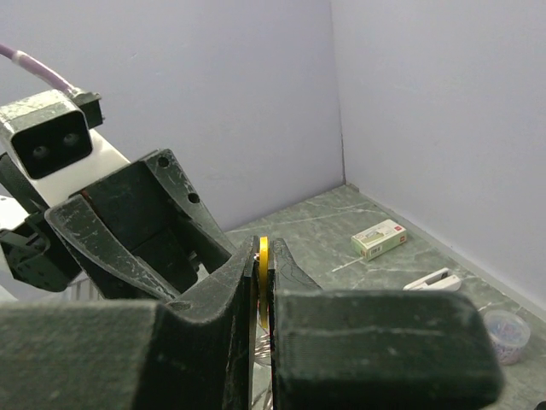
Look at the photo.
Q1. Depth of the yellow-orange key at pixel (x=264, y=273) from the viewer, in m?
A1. 0.098 m.

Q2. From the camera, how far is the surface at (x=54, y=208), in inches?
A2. 7.5 in.

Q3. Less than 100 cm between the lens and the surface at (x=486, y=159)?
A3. Yes.

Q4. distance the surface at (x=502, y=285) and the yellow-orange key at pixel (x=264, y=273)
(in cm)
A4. 68.5 cm.

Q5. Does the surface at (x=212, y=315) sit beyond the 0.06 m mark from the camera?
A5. No.

